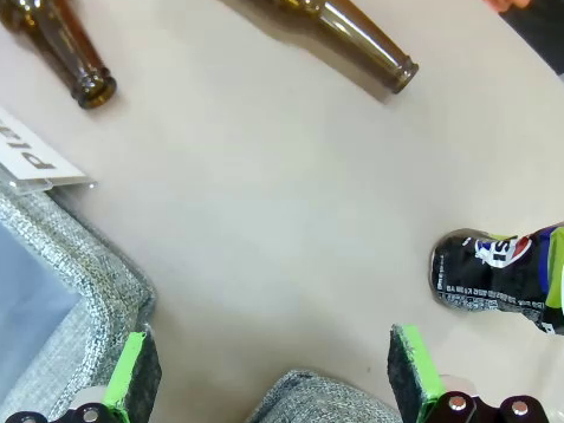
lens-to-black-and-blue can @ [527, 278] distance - 190 millimetres.
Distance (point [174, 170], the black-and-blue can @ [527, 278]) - 209 millimetres.
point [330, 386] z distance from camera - 223 millimetres.
